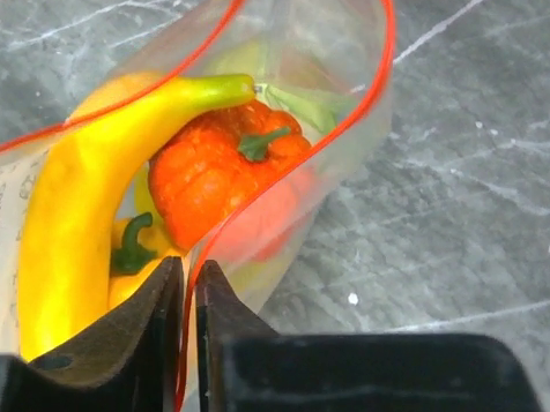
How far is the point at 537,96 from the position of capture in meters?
0.358

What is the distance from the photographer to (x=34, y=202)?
0.175m

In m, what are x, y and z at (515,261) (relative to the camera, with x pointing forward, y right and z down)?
(0.353, 0.157, 0.037)

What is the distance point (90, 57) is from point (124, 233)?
226 millimetres

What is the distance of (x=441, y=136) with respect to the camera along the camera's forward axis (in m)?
0.360

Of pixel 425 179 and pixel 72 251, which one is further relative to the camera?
pixel 425 179

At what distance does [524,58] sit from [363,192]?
138mm

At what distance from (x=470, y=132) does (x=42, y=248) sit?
0.292 meters

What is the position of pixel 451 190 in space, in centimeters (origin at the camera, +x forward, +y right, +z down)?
(35.7, 11.7, -1.0)

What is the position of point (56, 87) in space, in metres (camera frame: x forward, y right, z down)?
(0.375, -0.172, -0.094)

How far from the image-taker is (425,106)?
1.184 feet

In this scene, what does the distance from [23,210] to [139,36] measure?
0.239m

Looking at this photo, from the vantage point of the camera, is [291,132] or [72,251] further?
[291,132]

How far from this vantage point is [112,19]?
375 mm

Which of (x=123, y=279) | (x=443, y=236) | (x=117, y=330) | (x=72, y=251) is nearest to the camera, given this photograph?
(x=117, y=330)

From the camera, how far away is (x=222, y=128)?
0.213 metres

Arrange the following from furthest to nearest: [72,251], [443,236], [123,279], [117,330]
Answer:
[443,236] > [123,279] > [72,251] > [117,330]

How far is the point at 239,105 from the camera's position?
0.209 metres

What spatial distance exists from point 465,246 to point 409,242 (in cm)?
3.6

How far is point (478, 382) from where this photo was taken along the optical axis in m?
0.034

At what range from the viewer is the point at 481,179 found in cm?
35.7

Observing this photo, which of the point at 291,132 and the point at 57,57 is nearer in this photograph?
the point at 291,132

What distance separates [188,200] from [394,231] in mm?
193
